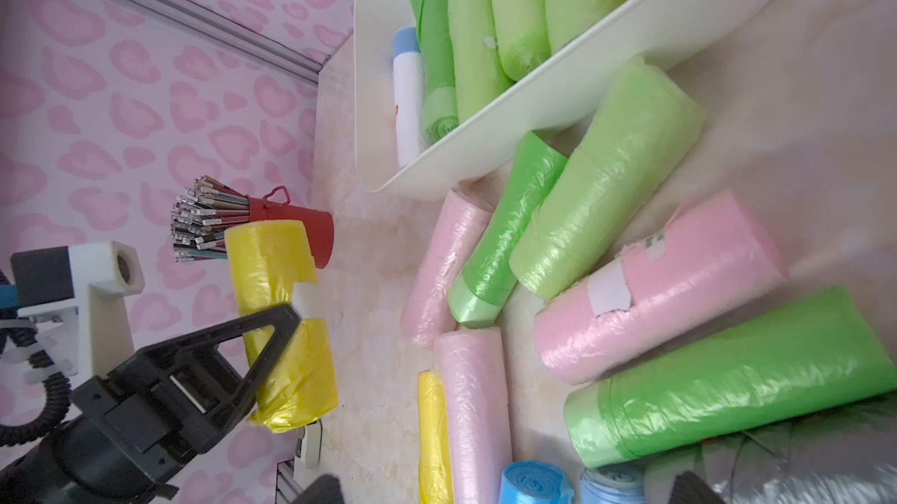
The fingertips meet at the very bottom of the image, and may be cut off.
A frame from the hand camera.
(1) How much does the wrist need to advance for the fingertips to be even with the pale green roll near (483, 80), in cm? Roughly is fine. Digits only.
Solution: 27
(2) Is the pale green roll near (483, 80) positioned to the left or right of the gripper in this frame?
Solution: left
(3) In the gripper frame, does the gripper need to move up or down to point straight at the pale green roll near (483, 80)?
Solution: up
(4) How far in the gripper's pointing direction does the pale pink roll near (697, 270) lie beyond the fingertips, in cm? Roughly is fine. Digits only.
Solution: 10
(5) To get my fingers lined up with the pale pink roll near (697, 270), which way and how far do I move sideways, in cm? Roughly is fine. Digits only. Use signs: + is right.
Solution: 9
